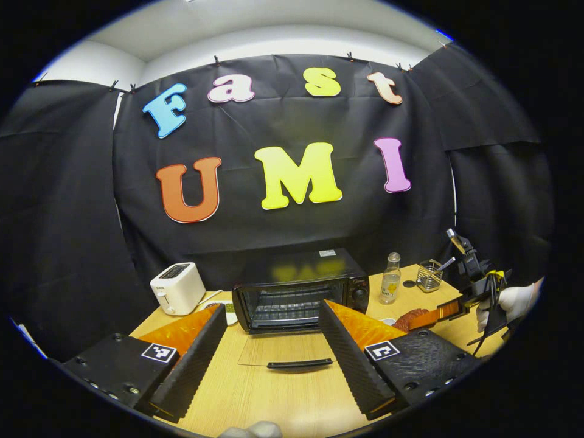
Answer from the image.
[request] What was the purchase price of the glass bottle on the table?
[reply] The photo cannot show its price.
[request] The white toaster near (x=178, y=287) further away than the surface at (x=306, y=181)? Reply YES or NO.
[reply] NO.
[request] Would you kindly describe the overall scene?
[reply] A wide, circular fisheye view shows a light wooden table with several kitchen items, and two gripper jaws reach in from the lower part of the view. Behind the table hangs a black curtain bearing large, colourful letters. Another mechanical device is visible on the right, with a gloved hand close to it.
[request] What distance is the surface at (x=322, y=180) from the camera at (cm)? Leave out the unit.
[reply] 76.4
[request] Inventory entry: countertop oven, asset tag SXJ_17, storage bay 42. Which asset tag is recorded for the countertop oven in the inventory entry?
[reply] The recorded asset tag is SXJ_17.
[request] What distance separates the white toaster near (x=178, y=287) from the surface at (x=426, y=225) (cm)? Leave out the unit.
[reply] 107.4
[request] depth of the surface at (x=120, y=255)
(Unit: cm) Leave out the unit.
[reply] 58.2
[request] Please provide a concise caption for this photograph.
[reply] A gripper's jaws extend over a wooden table before a black curtain decorated with colourful letters.
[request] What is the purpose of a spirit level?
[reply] A spirit level is used to check whether a surface is horizontal or vertical.
